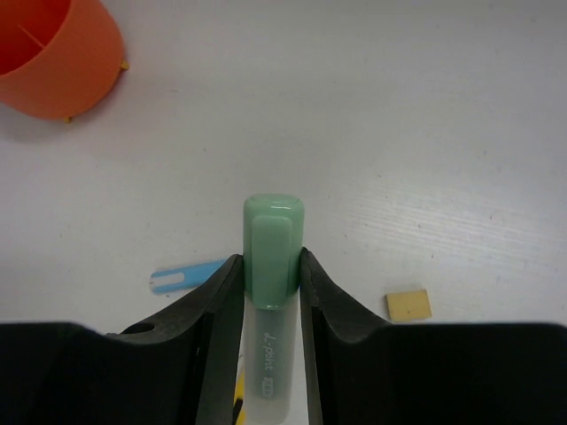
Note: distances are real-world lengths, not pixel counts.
Q: So how far is the spot at pixel 63,243 from the spot at pixel 128,198? A rough figure will do.
A: About 82 mm
Q: If I'm looking through this camera, how far away is the spot at pixel 63,243? A rough figure will do.
A: About 355 mm
Q: Please tell me the depth of the spot at pixel 287,185 as seen from the camera. A rough figure will do.
A: About 334 mm
Q: Compute the depth of the spot at pixel 306,64 in camera coordinates. A rough figure will do.
A: About 361 mm
Q: Is the spot at pixel 27,86 more than 180 mm from where the picture was taken? Reply YES or NO.
A: YES
Q: How much further away from here is the spot at pixel 128,198 than the spot at pixel 544,372? A rough figure will do.
A: About 325 mm
Q: Need depth of the spot at pixel 310,200 from the camera. A rough figure will do.
A: About 327 mm
Q: Can you measure the spot at pixel 306,64 to the spot at pixel 544,372? A rough figure will do.
A: About 371 mm
